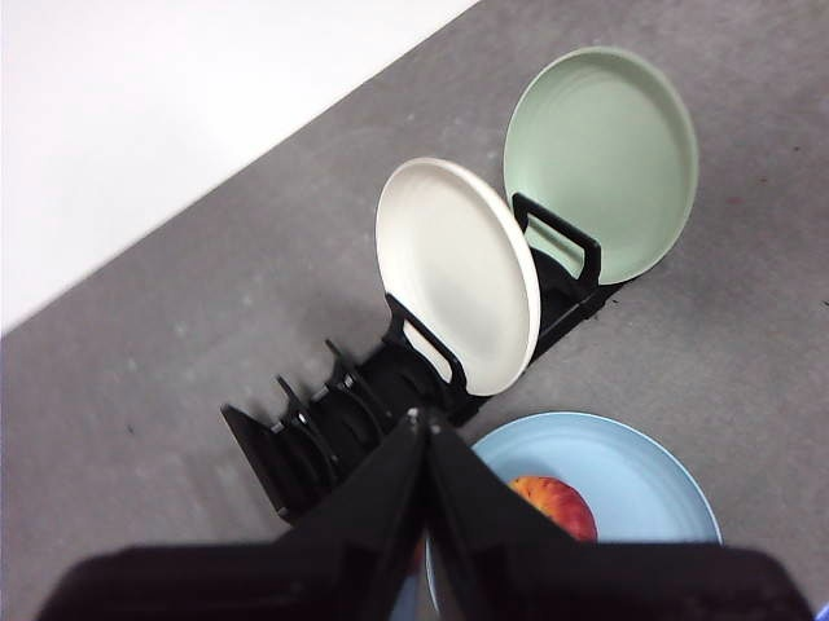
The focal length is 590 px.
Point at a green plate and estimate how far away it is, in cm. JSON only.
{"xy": [600, 149], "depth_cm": 51.9}
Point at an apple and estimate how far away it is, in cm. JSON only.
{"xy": [548, 494], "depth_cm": 43.9}
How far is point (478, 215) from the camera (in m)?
0.448
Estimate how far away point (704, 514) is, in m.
0.410
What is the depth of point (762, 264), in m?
0.522
